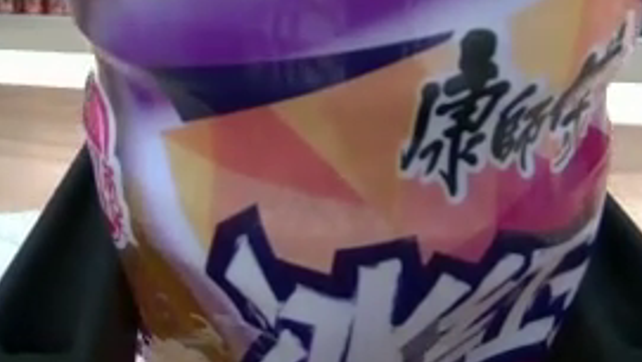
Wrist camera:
> Range to the point at (x=304, y=29), in meters? Leave out the unit.
0.065
> Range to the point at (x=197, y=233), in meters? Leave out the unit.
0.076
> Range to the point at (x=164, y=154), in meters? Leave out the unit.
0.074
> Range to the point at (x=439, y=344), in meters? Leave out the unit.
0.083
> Range to the point at (x=119, y=351), in meters? Leave out the unit.
0.092
> Range to the point at (x=361, y=81), in meters? Leave out the unit.
0.067
